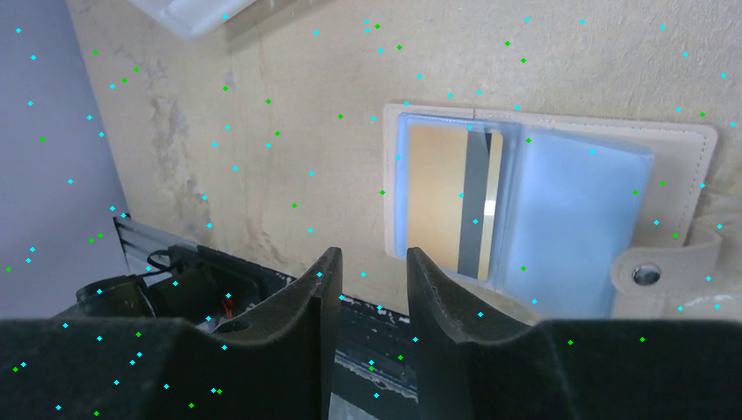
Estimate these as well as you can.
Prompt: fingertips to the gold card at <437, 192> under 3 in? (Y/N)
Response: N.

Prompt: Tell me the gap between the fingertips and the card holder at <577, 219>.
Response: 4.2 in away.

